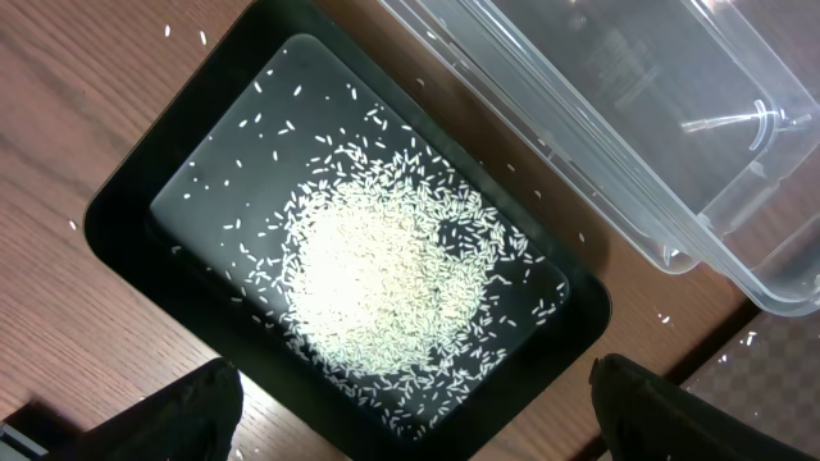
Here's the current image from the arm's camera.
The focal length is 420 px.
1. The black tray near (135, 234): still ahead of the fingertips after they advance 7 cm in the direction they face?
yes
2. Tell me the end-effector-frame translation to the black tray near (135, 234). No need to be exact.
0.18 m to the left, 0.05 m down, 0.16 m forward
